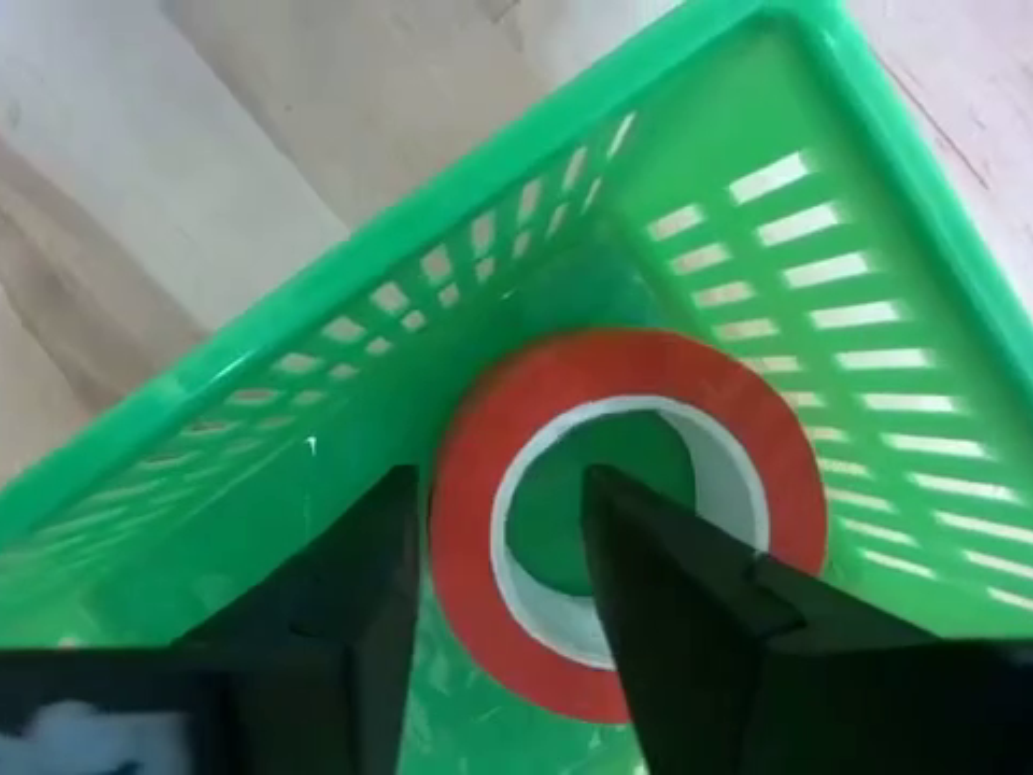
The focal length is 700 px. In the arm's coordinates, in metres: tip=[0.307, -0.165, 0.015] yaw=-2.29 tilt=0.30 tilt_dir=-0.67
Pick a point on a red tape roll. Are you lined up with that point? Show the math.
Red tape roll: at (590, 375)
Going straight down, the gripper lands at: (516, 501)
Error right in the image ≈ 0.011 m
Error up in the image ≈ 0.019 m
Image right, in the arm's axes = (cos(yaw), sin(yaw)) = (cos(-2.29), sin(-2.29)) = (-0.659, -0.752)
Image up, in the arm's axes = (-sin(yaw), cos(yaw)) = (0.752, -0.659)
Move = error right * image right + error up * image up = 0.011 * (-0.659, -0.752) + 0.019 * (0.752, -0.659) = (0.007, -0.021) m
Target = tip + move = (0.307, -0.165) + (0.007, -0.021) = (0.314, -0.186) m
Length of the move = sqrt(0.007^2 + (-0.021)^2) = 0.022 m
Lined up (within 0.02 m)? 0.022 >= 0.02, so no
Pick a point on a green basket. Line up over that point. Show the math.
Green basket: at (728, 132)
Going straight down, the gripper lands at: (516, 501)
Error right in the image ≈ 0.025 m
Error up in the image ≈ 0.051 m
Image right, in the arm's axes = (cos(yaw), sin(yaw)) = (cos(-2.29), sin(-2.29)) = (-0.659, -0.752)
Image up, in the arm's axes = (-sin(yaw), cos(yaw)) = (0.752, -0.659)
Move = error right * image right + error up * image up = 0.025 * (-0.659, -0.752) + 0.051 * (0.752, -0.659) = (0.022, -0.052) m
Target = tip + move = (0.307, -0.165) + (0.022, -0.052) = (0.329, -0.217) m
Length of the move = sqrt(0.022^2 + (-0.052)^2) = 0.056 m
Lined up before moving (within 0.02 m)? 0.056 >= 0.02, so no
